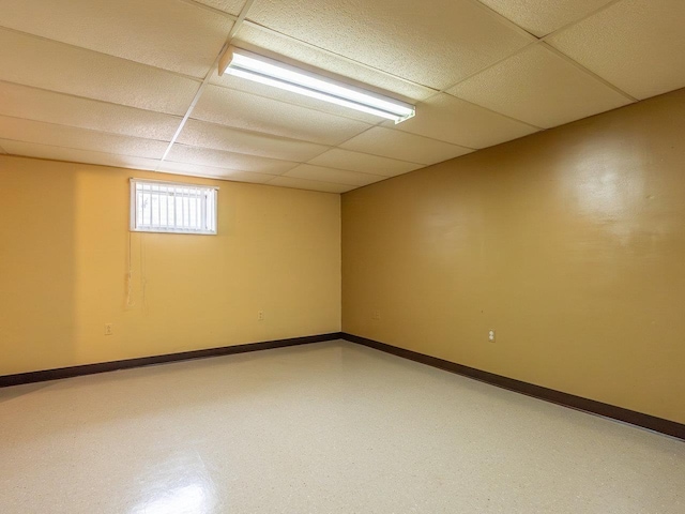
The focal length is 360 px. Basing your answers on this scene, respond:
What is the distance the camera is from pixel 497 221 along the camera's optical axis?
3734mm

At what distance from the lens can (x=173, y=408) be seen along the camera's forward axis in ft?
10.3

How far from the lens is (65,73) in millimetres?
2199

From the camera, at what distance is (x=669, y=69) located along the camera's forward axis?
7.28 feet

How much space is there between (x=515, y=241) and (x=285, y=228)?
3297 millimetres

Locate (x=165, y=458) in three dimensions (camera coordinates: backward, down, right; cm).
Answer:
(-233, 131, -115)

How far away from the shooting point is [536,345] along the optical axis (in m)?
3.36

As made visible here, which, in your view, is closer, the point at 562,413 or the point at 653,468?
the point at 653,468

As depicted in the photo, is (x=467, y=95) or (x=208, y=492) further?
(x=467, y=95)

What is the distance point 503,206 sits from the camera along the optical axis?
367 cm

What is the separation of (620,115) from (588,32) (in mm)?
1309

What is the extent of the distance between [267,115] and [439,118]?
141 cm

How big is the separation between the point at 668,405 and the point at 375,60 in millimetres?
3125

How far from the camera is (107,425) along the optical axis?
2824mm

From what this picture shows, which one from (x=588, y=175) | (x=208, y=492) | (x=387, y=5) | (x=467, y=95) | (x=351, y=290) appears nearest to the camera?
(x=387, y=5)

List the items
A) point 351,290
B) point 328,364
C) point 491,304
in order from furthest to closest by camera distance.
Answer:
point 351,290 > point 328,364 > point 491,304

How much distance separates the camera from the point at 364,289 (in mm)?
5566

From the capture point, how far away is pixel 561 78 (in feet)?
7.64

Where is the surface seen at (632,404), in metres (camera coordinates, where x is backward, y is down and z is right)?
(-2.75, 1.13, 2.22)

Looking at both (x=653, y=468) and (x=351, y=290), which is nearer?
(x=653, y=468)

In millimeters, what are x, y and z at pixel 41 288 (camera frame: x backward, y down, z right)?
(-3943, 347, -3313)

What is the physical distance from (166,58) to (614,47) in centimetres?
253

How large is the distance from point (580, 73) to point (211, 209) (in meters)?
4.28
